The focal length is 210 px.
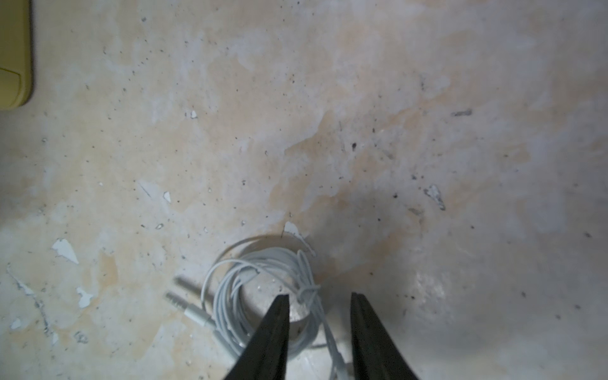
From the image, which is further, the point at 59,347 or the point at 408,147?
the point at 59,347

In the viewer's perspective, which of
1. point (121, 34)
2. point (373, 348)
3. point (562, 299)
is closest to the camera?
point (373, 348)

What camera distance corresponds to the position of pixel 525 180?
0.285 ft

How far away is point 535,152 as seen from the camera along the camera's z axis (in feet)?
0.28

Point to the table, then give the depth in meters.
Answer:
[361, 132], 0.097 meters

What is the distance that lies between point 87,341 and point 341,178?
0.578ft

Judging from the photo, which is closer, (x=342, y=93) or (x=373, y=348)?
(x=373, y=348)

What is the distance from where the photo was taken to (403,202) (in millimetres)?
95

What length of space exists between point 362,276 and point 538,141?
8.9cm

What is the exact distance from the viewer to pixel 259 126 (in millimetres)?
105

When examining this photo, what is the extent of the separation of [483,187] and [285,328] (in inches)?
3.86

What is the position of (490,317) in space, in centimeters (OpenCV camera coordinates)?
(7.5, 5.3, 9.1)

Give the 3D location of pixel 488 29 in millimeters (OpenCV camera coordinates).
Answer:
(71, -60, 87)

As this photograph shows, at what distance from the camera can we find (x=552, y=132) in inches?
3.34

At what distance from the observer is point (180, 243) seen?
0.376ft

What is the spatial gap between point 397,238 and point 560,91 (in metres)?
0.08

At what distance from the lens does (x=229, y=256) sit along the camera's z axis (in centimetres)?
11.0

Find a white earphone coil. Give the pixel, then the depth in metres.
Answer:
(260, 289), 0.108 metres

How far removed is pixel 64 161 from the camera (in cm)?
12.6
